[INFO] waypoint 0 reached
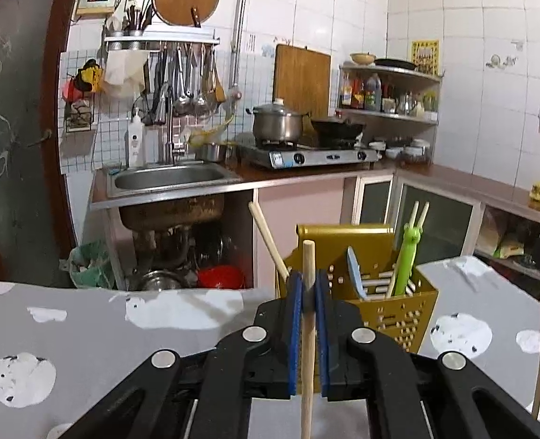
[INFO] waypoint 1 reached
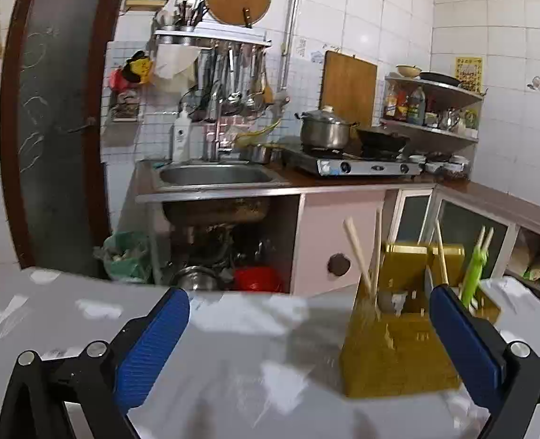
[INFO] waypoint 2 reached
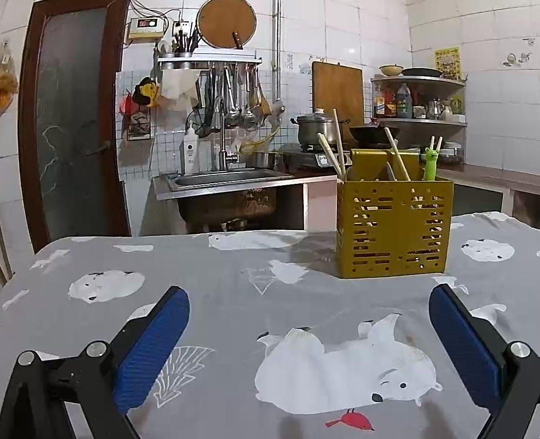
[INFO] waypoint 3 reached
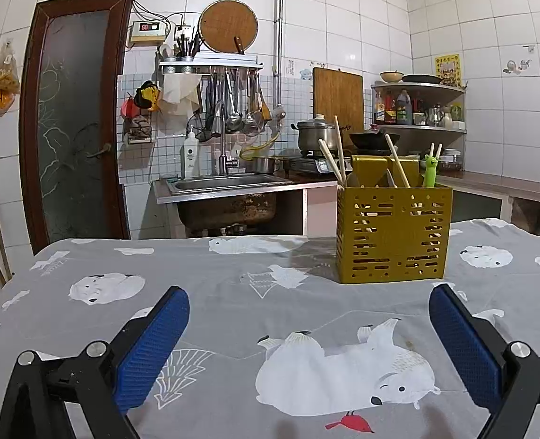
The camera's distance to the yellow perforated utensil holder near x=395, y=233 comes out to 35 centimetres.
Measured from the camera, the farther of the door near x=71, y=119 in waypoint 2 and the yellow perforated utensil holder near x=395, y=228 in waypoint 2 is the door.
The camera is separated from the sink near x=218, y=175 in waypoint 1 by 118 centimetres.
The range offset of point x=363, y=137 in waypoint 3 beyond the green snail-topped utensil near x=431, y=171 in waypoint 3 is 122 centimetres.
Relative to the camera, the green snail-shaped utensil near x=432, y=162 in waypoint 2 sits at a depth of 38 centimetres.
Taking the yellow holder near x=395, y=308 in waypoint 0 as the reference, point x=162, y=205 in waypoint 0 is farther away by 78 centimetres.
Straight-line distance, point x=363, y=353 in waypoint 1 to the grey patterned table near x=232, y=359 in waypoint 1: 16 centimetres.
